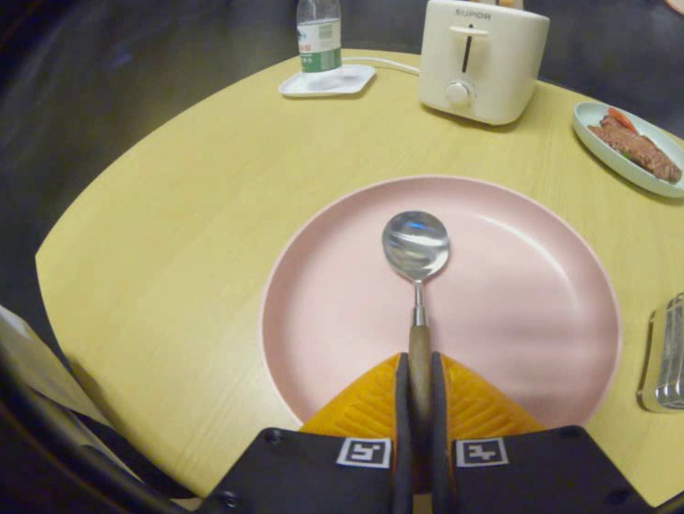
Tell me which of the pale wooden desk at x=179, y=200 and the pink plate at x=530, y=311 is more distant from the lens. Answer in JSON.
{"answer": "pale wooden desk"}
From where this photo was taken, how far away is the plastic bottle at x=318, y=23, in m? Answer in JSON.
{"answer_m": 0.290}
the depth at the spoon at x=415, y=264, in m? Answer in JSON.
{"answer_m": 0.185}
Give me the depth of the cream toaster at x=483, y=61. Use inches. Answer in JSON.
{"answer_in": 8.5}
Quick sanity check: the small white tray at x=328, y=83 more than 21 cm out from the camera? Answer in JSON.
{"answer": true}
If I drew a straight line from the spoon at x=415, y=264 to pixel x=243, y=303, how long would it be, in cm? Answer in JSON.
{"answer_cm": 12.4}
